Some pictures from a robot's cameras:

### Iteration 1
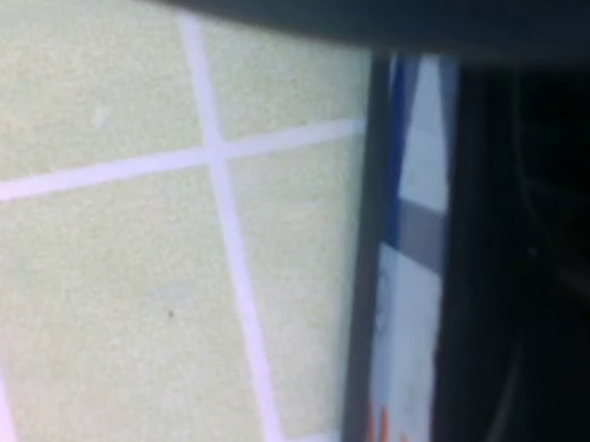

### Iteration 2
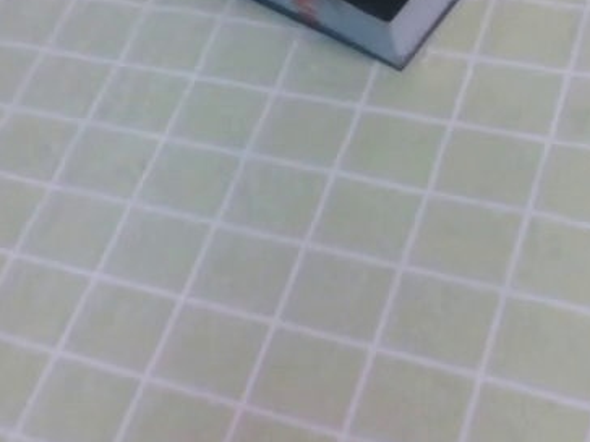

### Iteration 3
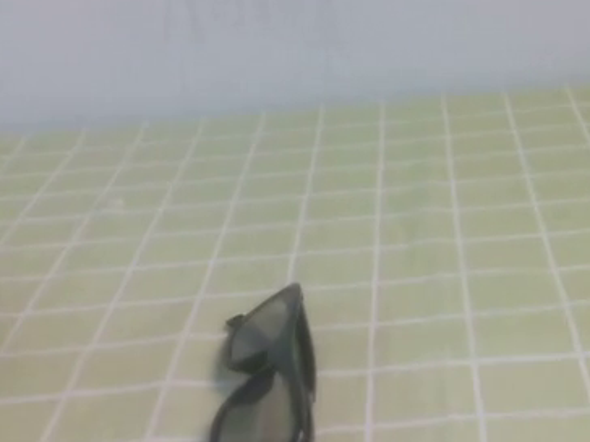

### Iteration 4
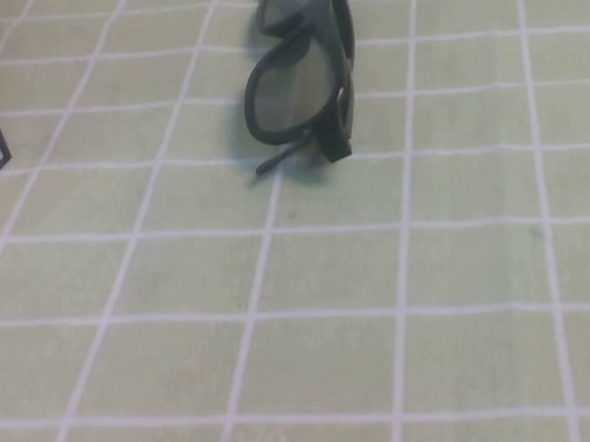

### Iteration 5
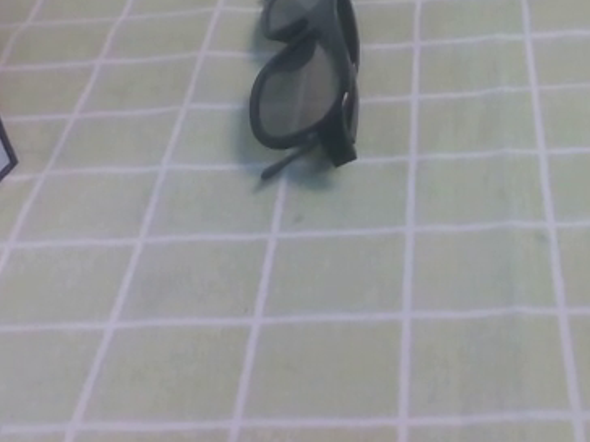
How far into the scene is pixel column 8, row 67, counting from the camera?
46.1 cm
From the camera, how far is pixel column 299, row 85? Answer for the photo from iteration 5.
38.5 cm
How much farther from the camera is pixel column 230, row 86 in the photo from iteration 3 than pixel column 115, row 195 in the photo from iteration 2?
28.1 cm
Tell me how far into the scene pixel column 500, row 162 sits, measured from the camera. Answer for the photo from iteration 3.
65.1 cm
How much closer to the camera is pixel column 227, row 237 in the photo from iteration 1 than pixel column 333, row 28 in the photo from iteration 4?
24.7 cm
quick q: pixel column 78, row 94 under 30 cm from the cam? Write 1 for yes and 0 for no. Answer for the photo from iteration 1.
1
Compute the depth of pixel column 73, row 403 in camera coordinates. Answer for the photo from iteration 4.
30.5 cm
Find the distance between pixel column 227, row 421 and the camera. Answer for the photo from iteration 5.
29.4 cm
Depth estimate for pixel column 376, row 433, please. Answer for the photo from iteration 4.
28.1 cm
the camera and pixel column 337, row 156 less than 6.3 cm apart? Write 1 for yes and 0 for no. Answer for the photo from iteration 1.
0
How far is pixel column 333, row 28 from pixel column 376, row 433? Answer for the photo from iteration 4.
18.1 cm
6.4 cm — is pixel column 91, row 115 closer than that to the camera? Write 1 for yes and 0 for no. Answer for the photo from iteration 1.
0
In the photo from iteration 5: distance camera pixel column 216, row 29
46.2 cm
